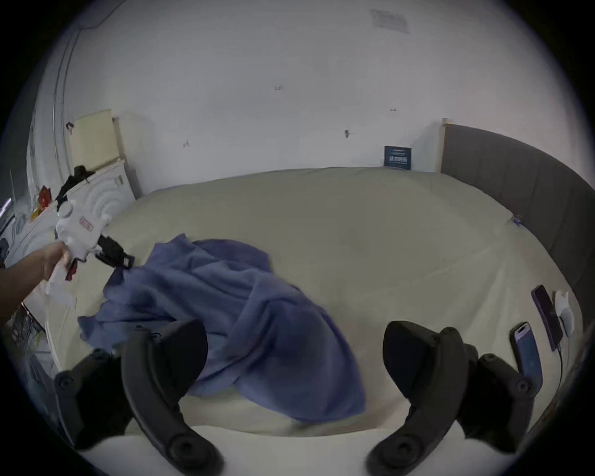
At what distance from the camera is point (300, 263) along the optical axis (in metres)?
0.296

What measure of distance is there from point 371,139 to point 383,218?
0.686 meters

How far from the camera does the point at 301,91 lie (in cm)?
70.3

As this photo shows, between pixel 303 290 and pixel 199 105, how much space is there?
3.798 feet

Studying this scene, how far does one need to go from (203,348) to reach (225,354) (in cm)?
9.3

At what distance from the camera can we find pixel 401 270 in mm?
257

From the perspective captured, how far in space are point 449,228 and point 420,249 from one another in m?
0.143

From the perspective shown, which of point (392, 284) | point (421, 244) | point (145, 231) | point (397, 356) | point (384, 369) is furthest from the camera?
point (145, 231)

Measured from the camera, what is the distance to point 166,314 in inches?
6.73

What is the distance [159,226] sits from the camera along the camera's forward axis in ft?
1.596

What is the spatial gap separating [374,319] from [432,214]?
36.7cm

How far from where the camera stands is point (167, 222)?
499 mm

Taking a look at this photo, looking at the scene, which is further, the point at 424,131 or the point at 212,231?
the point at 424,131

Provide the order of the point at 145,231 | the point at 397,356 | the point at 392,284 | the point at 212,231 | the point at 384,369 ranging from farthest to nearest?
the point at 145,231
the point at 212,231
the point at 392,284
the point at 384,369
the point at 397,356

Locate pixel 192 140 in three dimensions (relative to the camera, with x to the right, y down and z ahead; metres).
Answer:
(-0.656, -0.616, 0.865)

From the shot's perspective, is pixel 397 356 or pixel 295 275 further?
pixel 295 275

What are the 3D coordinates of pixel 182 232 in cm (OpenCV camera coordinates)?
(-32.3, -1.7, 42.7)

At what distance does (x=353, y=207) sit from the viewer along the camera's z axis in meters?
0.446

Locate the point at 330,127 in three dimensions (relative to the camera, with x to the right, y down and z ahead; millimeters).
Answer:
(174, -592, 807)

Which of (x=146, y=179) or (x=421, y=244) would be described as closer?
(x=421, y=244)

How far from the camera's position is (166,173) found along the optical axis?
99.1 centimetres

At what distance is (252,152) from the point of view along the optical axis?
2.983 feet

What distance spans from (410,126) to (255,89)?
2.881 ft
